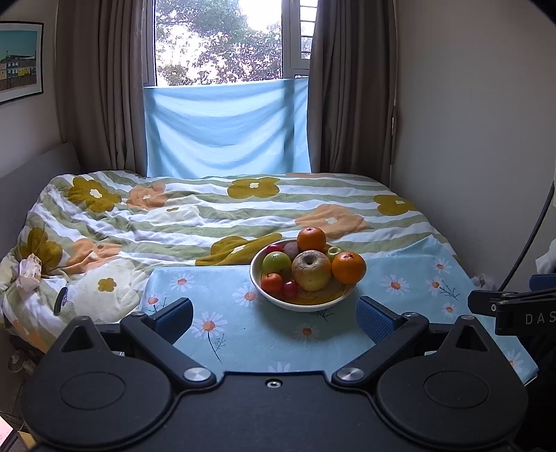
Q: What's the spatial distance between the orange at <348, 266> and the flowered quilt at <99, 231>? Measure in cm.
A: About 105.9 cm, straight-line.
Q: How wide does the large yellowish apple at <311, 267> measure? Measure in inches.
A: Maybe 2.6 in.
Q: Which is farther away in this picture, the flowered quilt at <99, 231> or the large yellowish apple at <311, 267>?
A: The farther one is the flowered quilt.
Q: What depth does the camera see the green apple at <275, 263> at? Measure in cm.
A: Roughly 46.6 cm from the viewpoint.
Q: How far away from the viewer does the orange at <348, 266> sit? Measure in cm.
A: Roughly 41.7 cm.
